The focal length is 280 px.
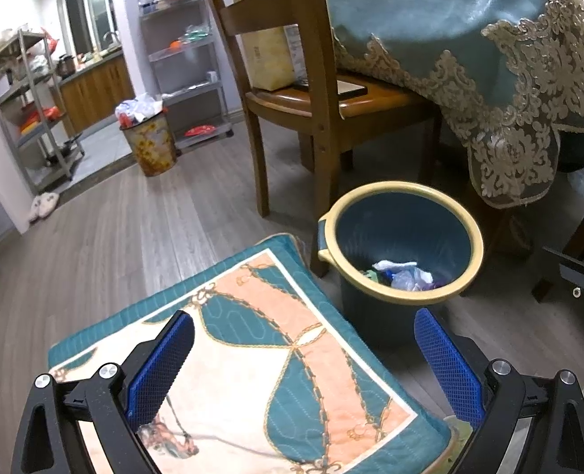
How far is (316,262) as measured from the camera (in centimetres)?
67.6

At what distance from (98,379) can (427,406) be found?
560 mm

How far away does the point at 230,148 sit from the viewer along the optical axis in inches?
51.02

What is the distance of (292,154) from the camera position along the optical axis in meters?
1.165

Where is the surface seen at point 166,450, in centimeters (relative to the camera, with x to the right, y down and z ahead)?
(-15.9, 26.2, 23.5)

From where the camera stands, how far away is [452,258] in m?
0.448

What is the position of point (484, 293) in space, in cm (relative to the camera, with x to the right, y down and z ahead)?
(48.6, 14.6, 56.2)

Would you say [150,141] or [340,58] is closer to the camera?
[340,58]

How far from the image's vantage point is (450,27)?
0.266 meters

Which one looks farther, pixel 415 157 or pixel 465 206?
pixel 415 157

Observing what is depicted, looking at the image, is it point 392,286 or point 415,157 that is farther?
point 415,157

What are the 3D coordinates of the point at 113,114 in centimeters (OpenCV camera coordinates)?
(-210.0, -140.4, 247.2)

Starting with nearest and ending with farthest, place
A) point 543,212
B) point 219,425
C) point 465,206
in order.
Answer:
1. point 219,425
2. point 465,206
3. point 543,212

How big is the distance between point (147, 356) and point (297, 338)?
277mm

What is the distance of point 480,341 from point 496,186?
13.95 inches

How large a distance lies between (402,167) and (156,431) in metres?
1.091

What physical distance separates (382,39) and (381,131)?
7.28 inches

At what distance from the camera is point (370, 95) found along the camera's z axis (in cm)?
44.3

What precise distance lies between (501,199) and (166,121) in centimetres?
132.9

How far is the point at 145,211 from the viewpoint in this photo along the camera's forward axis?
3.341 feet

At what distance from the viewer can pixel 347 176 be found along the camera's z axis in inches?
38.97

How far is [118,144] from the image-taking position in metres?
1.793

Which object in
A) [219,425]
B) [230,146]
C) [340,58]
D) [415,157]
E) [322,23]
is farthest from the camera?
[230,146]
